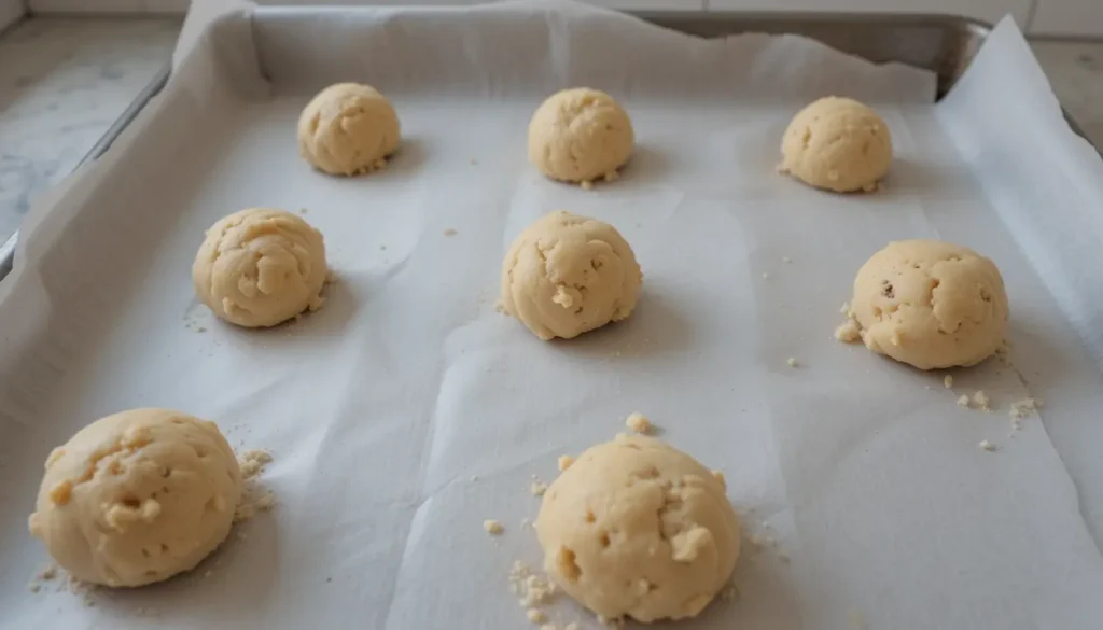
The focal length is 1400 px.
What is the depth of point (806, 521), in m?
0.34
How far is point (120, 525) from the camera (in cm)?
32.0
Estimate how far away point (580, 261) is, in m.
0.39
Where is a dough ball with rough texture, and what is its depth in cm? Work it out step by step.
Location: (138, 498)
Edges: (35, 535), (235, 460)
Size in pixels = sqrt((235 - 35)^2 + (535 - 460)^2) = 214 px
True size ≈ 5.0 cm
Depth = focal length * true size / size in pixels = 1400 * 5.0 / 214 = 32.7 cm
